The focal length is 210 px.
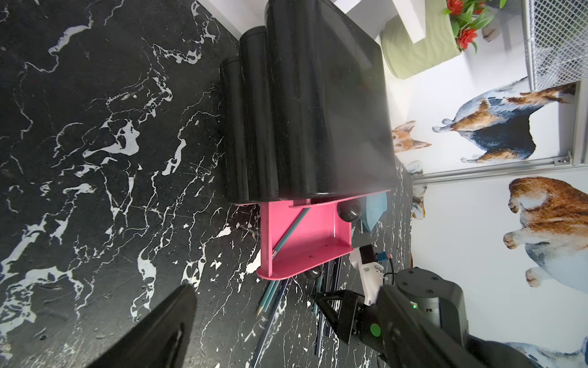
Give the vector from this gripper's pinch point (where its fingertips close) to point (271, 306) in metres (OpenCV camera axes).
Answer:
(-0.026, 0.145, 0.243)

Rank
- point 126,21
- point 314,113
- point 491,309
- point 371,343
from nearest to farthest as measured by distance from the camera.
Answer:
point 314,113, point 126,21, point 371,343, point 491,309

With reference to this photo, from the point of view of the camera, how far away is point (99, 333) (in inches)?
8.13

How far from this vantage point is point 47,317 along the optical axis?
18.6 cm

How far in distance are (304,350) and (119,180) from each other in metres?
0.391

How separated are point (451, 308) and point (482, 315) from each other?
24.78 inches

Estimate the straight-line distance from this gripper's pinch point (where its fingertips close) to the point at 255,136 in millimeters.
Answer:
175

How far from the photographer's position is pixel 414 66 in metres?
0.344

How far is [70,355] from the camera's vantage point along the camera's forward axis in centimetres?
19.2

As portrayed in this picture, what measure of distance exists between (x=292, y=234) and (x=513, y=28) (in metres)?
0.561

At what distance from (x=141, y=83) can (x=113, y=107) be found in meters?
0.044

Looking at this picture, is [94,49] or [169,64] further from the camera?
[169,64]

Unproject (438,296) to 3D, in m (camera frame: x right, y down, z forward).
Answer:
(0.173, 0.125, 0.235)

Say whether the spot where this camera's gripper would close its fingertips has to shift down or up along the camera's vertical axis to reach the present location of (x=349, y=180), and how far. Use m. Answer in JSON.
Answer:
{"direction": "up", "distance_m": 0.050}

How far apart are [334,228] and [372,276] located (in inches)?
3.76

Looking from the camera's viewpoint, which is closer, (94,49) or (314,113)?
(314,113)

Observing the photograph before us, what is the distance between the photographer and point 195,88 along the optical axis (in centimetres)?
30.0

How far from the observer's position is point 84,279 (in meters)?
0.204

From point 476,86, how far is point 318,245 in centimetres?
55.4

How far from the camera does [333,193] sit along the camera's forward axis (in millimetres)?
189

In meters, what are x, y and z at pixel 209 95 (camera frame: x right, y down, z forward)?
(-0.118, -0.120, 0.312)

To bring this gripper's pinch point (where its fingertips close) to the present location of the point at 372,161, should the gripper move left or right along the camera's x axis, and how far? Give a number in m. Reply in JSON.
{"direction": "right", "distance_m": 0.098}

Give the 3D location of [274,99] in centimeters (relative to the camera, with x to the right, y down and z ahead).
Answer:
(-1.4, -7.9, 21.7)

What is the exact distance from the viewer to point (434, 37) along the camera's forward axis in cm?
30.0

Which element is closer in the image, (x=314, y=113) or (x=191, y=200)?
(x=314, y=113)

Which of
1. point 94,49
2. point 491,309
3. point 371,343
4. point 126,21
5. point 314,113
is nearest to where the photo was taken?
point 314,113

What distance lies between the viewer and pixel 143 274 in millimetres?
234
